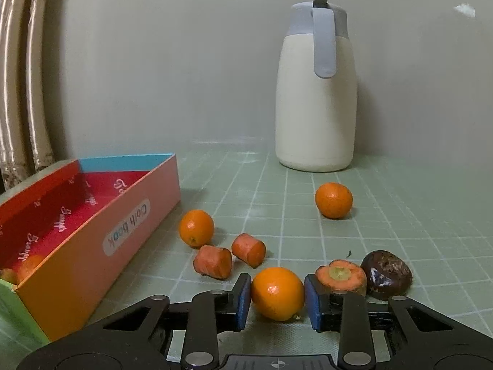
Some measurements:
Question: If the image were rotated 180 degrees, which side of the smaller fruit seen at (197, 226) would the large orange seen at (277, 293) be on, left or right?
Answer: left

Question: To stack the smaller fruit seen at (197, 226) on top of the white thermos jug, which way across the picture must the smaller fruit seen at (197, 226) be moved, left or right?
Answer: right

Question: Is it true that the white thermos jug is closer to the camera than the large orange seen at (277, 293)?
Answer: no

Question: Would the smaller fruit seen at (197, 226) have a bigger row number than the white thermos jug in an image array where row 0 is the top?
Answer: yes

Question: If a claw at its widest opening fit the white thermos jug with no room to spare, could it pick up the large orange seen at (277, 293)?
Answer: yes

